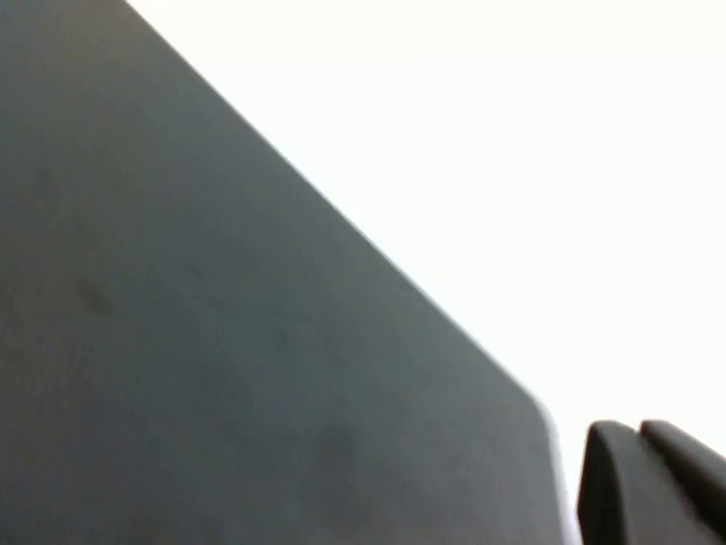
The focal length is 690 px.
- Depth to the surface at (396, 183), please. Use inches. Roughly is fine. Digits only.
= 25
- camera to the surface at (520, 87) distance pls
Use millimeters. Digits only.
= 566
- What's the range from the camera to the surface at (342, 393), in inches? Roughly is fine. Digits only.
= 19
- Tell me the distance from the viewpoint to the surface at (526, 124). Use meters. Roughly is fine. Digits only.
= 0.58
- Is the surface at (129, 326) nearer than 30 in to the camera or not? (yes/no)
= Yes.
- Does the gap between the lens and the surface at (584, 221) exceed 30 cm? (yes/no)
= Yes.
